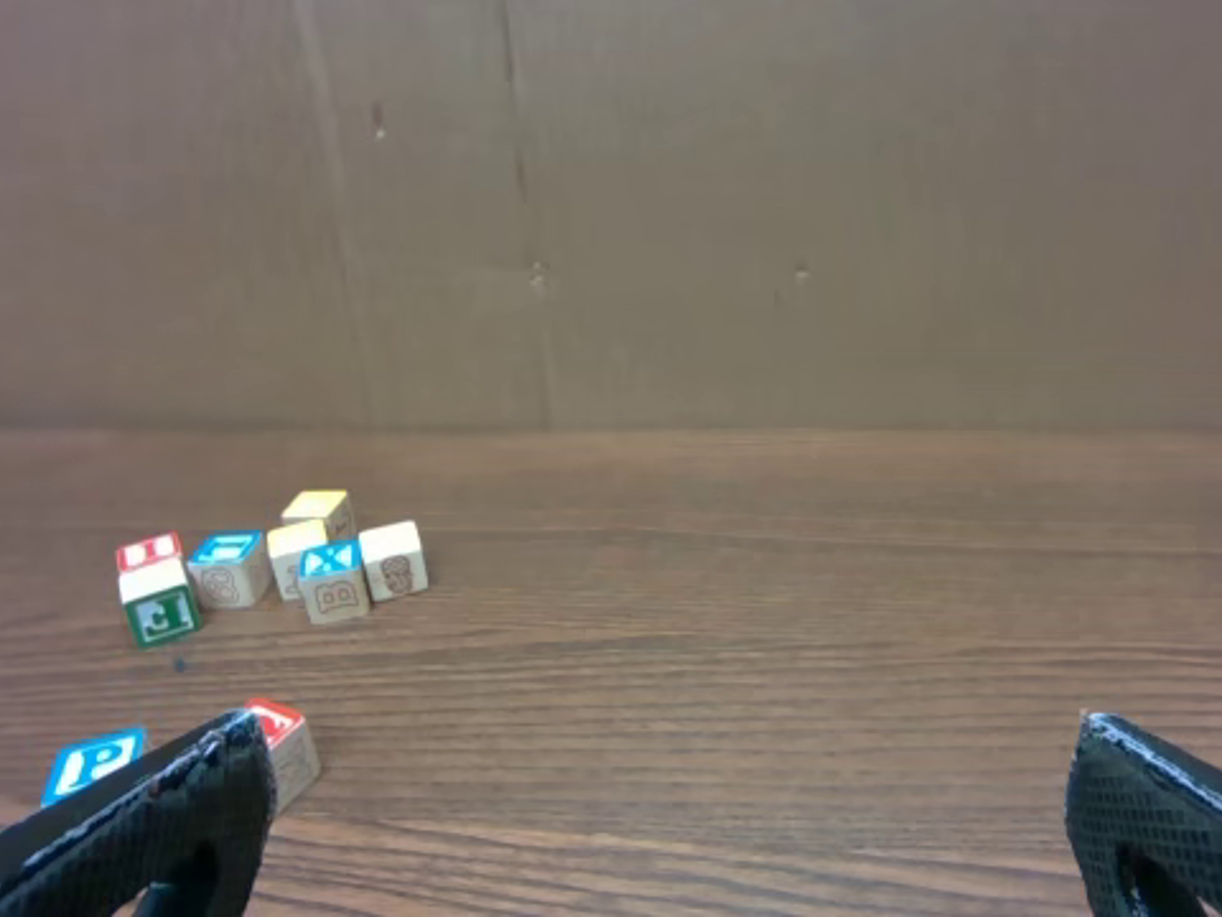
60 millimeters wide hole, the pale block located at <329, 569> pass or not yes
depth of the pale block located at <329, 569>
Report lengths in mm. 426 millimeters
